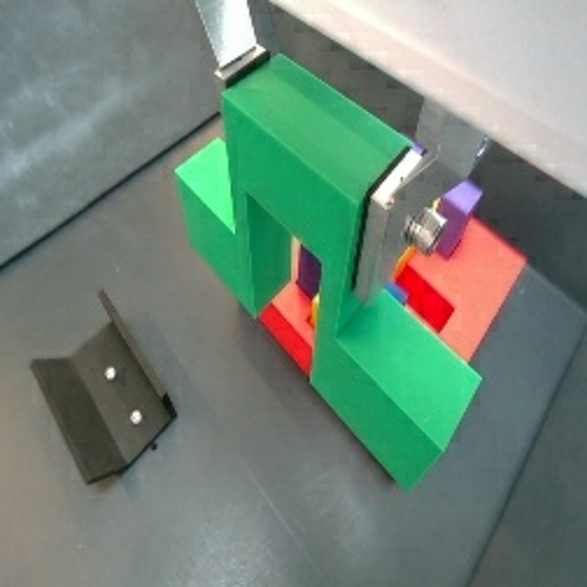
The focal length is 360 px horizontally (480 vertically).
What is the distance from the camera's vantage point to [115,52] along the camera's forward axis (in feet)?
1.620

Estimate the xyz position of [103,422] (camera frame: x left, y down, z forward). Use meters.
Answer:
(0.190, 0.097, 0.358)

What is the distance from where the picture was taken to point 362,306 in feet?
0.519

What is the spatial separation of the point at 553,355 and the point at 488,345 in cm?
7.4

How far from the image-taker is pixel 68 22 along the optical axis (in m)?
0.462

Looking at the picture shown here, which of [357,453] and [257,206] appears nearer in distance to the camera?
[257,206]

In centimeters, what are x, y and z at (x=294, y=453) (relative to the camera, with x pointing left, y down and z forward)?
(-0.1, 11.9, 36.1)

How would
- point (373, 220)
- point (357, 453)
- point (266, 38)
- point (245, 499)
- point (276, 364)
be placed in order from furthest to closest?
point (266, 38)
point (276, 364)
point (357, 453)
point (245, 499)
point (373, 220)

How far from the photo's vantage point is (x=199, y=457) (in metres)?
0.356

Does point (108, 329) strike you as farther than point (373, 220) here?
Yes

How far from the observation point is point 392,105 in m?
0.530

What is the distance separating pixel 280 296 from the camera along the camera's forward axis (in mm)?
374

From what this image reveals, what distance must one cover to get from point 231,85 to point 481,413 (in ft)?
1.206

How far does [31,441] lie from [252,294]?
31.1 centimetres

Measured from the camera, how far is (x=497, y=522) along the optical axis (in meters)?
0.340

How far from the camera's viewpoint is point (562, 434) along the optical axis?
1.167ft

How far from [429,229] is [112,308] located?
345mm

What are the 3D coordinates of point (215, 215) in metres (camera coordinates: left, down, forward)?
(0.039, -0.029, 0.182)

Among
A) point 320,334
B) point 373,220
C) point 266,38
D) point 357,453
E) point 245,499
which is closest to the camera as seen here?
point 373,220

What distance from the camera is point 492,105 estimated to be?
66 millimetres

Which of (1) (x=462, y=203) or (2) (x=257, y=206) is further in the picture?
(1) (x=462, y=203)

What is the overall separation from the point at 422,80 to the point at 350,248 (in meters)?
0.051

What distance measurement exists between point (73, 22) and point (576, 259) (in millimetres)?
662
